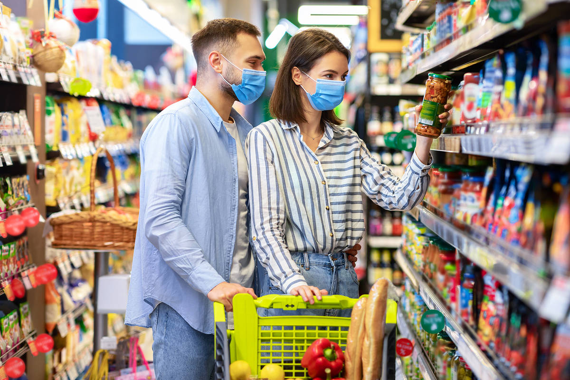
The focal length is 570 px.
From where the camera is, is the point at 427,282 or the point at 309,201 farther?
the point at 427,282

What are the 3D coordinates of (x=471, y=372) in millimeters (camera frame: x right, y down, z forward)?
(707, 691, 2166)

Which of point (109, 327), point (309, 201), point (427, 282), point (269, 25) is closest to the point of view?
point (309, 201)

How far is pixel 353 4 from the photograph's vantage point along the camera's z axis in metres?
9.07

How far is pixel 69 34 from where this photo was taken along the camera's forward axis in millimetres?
3570

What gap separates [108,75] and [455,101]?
134 inches

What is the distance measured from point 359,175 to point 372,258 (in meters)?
3.52

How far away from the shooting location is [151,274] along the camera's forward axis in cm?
213

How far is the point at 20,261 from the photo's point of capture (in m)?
3.16

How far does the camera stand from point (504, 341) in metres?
1.65

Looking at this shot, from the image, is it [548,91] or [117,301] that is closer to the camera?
[548,91]

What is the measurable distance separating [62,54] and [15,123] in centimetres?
57

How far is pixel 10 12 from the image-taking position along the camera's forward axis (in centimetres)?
309

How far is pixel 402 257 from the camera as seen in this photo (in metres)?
3.42

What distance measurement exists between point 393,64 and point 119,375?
3.77m

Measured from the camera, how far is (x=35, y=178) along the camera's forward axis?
134 inches

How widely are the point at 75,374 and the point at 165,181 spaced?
8.06 ft

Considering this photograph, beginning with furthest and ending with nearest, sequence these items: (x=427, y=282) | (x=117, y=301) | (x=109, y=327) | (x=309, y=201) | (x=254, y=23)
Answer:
1. (x=254, y=23)
2. (x=109, y=327)
3. (x=117, y=301)
4. (x=427, y=282)
5. (x=309, y=201)

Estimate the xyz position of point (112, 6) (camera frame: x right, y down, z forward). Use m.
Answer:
(-1.83, -1.95, 6.08)

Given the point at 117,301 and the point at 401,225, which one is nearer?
the point at 117,301

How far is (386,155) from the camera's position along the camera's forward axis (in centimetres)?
566

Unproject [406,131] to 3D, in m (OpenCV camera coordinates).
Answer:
(0.55, -0.27, 2.59)

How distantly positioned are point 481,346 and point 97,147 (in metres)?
3.31
